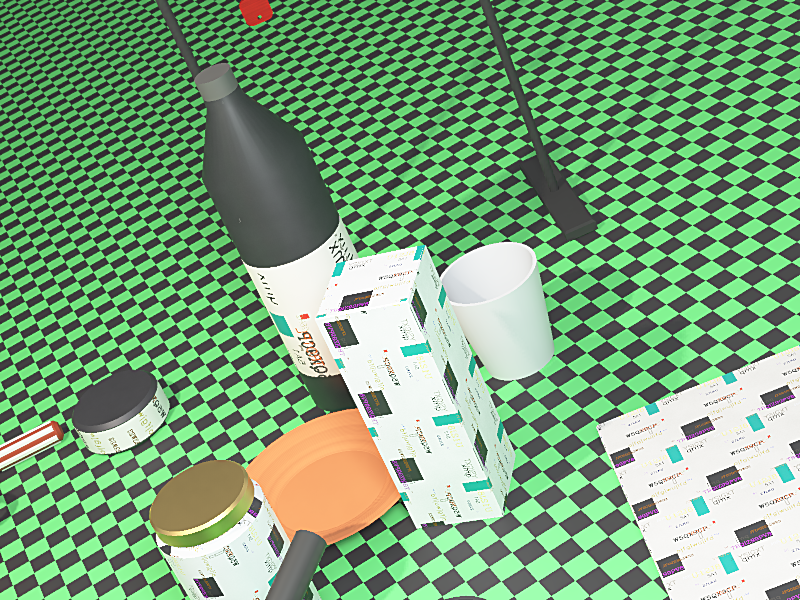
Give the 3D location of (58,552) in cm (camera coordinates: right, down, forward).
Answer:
(-28.7, 21.2, 137.1)

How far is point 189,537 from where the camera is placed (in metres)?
1.09

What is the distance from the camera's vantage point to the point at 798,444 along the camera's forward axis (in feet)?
3.70

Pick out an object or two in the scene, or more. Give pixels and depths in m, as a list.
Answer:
- can (120, 412): 1.447 m
- box (418, 386): 1.140 m

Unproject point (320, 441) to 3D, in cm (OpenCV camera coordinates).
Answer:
(-6.6, 11.7, 134.4)

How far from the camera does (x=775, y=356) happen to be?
1.22m

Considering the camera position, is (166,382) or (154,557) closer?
(154,557)

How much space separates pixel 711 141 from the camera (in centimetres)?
152.4

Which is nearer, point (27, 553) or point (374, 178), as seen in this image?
point (27, 553)

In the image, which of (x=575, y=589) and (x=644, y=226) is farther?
(x=644, y=226)

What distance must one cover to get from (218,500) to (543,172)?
55.5 cm

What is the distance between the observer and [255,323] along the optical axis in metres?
1.56

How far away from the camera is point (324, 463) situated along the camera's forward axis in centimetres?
132.8

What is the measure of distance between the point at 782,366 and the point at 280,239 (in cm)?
39.9

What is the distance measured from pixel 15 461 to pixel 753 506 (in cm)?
71.7

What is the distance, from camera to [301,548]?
1024mm

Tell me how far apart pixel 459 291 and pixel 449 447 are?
0.686ft

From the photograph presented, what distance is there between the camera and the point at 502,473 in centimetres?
121.5
